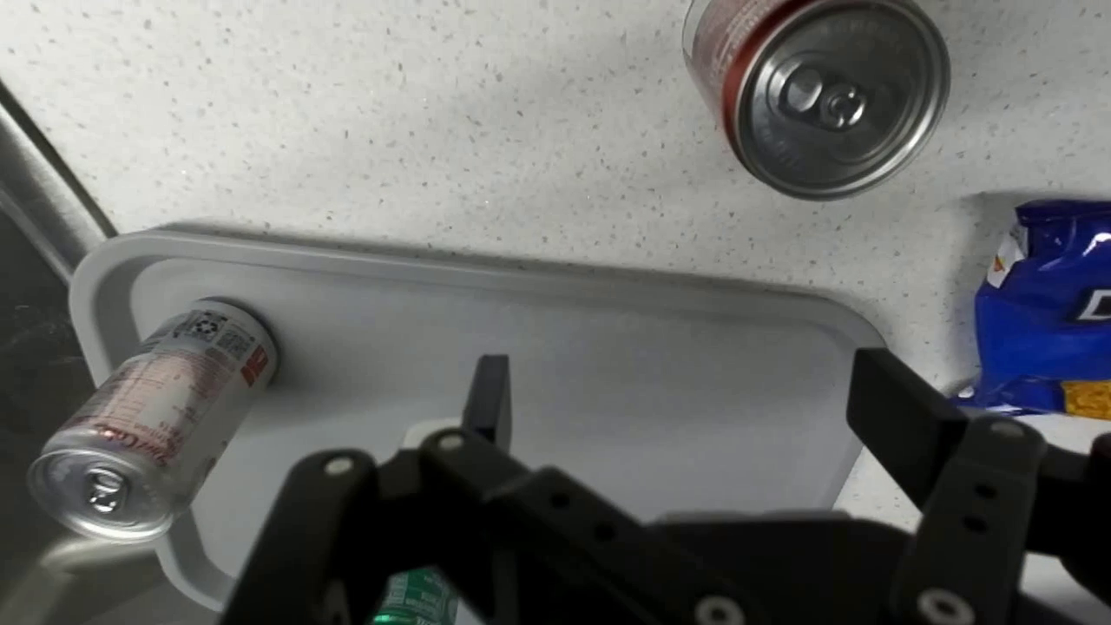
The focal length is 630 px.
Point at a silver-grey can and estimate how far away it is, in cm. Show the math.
Pixel: (173, 408)
Endpoints: (108, 378), (212, 468)
Apparent size = √((212 − 108)² + (468 − 378)²) = 138 px
Real size ≈ 5.6 cm
Depth = focal length × real size ÷ apparent size = 630 × 5.6 ÷ 138 = 25.6 cm
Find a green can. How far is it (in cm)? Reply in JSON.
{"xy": [418, 595], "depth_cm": 31.7}
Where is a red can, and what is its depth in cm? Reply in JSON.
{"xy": [833, 95], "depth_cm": 16.5}
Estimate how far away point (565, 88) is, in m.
0.268
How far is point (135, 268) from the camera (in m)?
0.309
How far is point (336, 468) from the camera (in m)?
0.106
